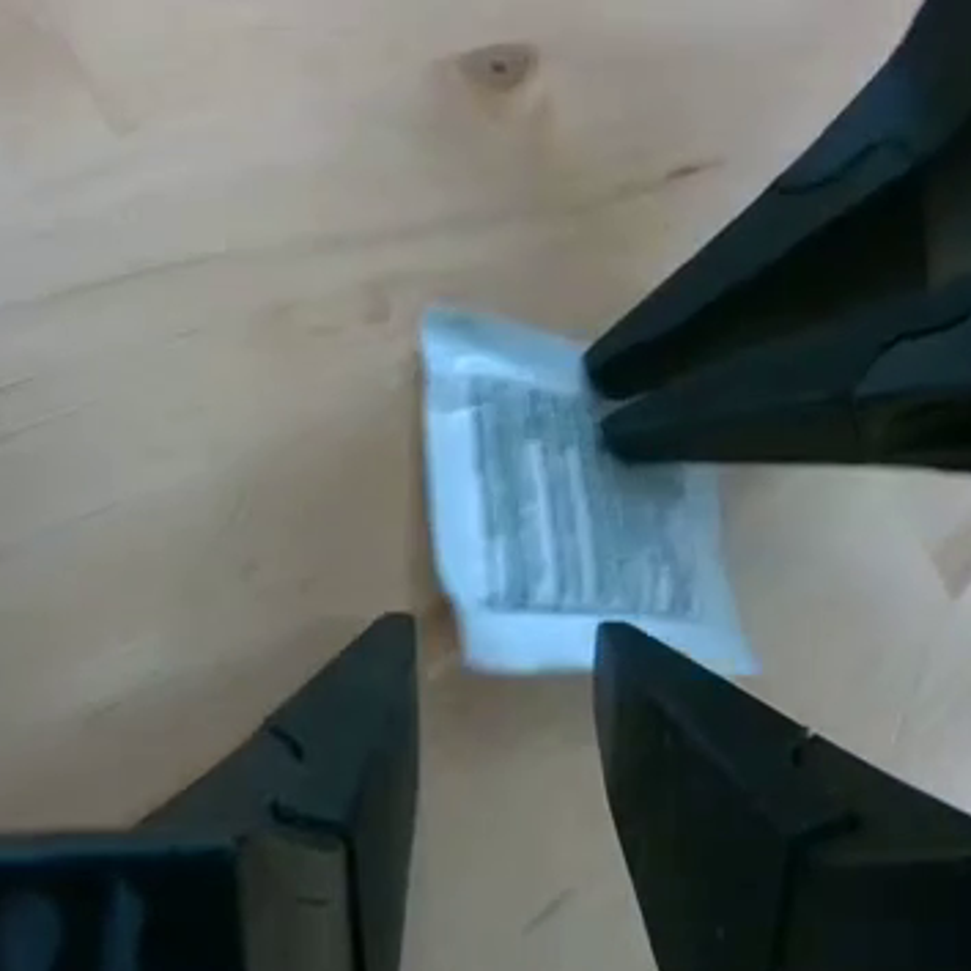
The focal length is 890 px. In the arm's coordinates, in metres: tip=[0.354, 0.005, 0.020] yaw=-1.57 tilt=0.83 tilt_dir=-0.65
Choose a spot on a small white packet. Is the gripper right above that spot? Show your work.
Small white packet: pixel (577, 536)
Where the gripper would land: (459, 664)
Gap right in the image ≈ 0.022 m
Gap up in the image ≈ 0.020 m
Image right, in the arm's axes = (cos(yaw), sin(yaw)) = (cos(-1.57), sin(-1.57)) = (0.001, -1.000)
Image up, in the arm's axes = (-sin(yaw), cos(yaw)) = (1.000, 0.001)
Move = gap right × image right + gap up × image up = 0.022 × (0.001, -1.000) + 0.020 × (1.000, 0.001) = (0.020, -0.022) m
Target = tip + move = (0.354, 0.005) + (0.020, -0.022) = (0.374, -0.017) m
Length of the move = √(0.020² + (-0.022)²) = 0.030 m
Lined up (within 0.02 m)? 0.030 ≥ 0.02, so no
